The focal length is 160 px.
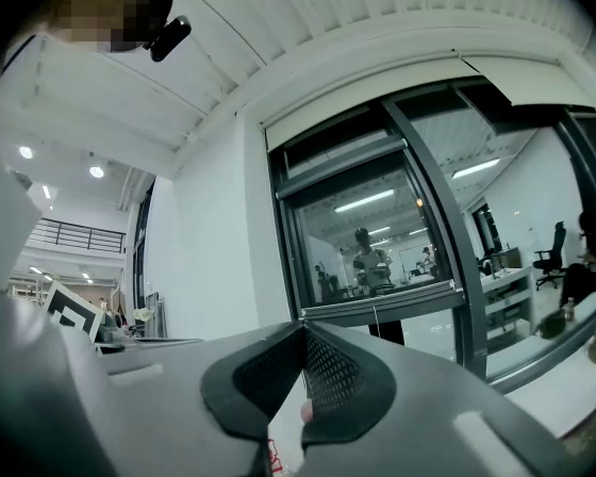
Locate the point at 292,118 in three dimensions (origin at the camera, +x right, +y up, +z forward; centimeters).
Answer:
(-5.0, 84.8, 99.5)

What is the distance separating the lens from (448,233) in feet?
1.609

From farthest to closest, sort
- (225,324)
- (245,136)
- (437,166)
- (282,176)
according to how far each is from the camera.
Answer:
(282,176) → (245,136) → (225,324) → (437,166)

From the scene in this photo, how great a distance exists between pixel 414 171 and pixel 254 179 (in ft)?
2.678

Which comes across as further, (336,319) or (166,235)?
(166,235)

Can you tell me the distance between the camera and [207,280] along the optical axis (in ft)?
2.715

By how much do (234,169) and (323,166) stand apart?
497mm

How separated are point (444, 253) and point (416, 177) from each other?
0.358 metres

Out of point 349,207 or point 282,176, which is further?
point 282,176

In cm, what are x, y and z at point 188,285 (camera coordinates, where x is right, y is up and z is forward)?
(-73.6, -30.9, 94.0)

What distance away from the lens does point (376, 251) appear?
684 mm

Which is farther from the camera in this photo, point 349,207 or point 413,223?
point 349,207

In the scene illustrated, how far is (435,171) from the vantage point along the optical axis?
0.528 metres

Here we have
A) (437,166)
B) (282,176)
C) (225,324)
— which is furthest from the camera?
(282,176)

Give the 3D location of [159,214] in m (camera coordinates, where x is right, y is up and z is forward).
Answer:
(-1.684, 0.306, 1.610)

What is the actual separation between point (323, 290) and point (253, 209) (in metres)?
0.543

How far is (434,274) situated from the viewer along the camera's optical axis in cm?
52.2

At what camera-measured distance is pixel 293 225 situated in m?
0.931

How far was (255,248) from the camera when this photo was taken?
0.725 m

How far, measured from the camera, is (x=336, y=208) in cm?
82.5

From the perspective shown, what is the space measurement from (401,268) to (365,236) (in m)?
0.222

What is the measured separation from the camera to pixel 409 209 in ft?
2.074

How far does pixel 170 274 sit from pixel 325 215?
132.1 cm
